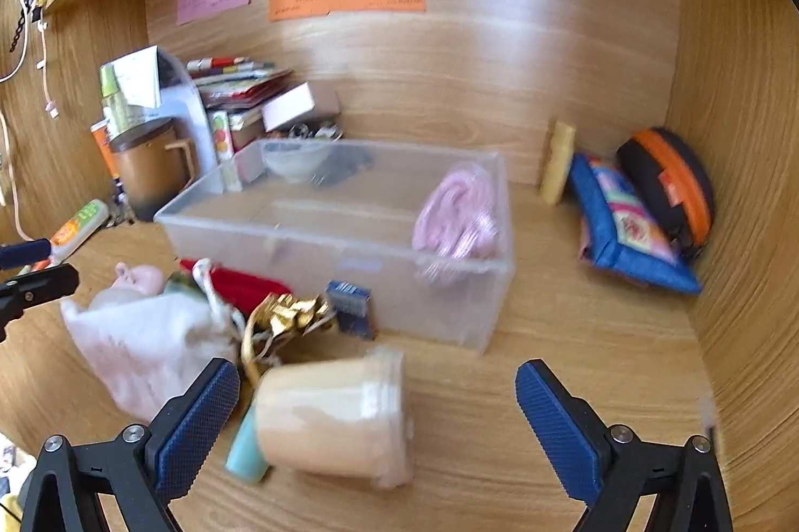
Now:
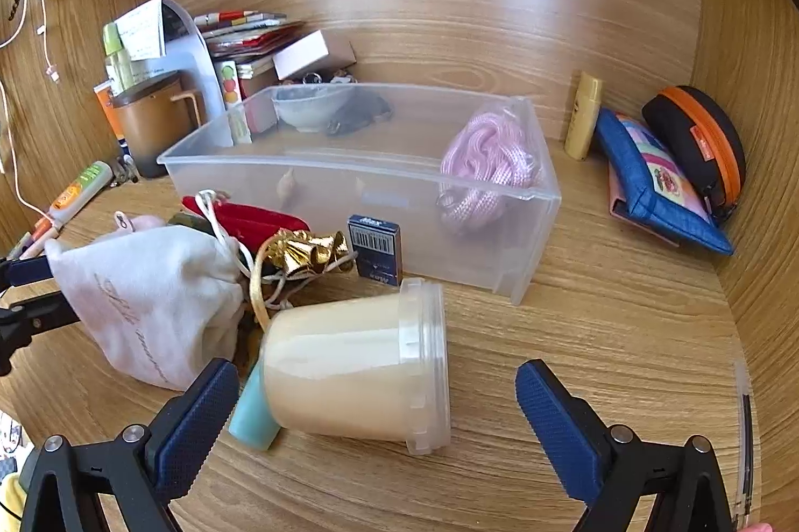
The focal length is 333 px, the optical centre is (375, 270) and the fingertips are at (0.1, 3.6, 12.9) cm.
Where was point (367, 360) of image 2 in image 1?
[339, 412]
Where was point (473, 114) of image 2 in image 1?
[448, 171]
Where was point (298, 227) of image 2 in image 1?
[283, 291]
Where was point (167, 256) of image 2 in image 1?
[173, 324]
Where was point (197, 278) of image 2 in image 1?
[198, 342]
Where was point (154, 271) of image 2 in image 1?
[162, 336]
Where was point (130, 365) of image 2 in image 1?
[137, 407]
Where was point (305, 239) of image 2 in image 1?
[289, 305]
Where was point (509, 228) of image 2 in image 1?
[475, 286]
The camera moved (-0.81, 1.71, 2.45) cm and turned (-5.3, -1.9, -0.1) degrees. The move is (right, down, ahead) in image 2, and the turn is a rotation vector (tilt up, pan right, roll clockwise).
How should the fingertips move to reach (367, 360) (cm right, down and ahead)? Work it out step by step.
Same point in image 1: (339, 412)
Lens distortion: too large to triangulate
Depth ~ 10.0 cm
Right of the camera = (x - centre x) * depth / focal length = (367 - 375) * 10.0 / 333 = -0.2 cm
Down from the camera = (y - centre y) * depth / focal length = (360 - 270) * 10.0 / 333 = 2.7 cm
From the fingertips = (right, down, depth) - fingertips = (-0.2, 2.7, 10.0) - (0.1, 3.6, 12.9) = (-0.3, -0.9, -2.9) cm
Between the fingers? maybe
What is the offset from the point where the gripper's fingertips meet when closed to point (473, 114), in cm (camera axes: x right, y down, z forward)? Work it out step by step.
Same point in image 1: (448, 171)
Lens distortion: too large to triangulate
Depth ~ 25.8 cm
Right of the camera ~ 8.6 cm
Down from the camera ~ -13.6 cm
From the fingertips = (right, down, depth) - fingertips = (8.6, -13.6, 25.8) - (0.1, 3.6, 12.9) = (8.5, -17.2, 12.9) cm
Between the fingers? no
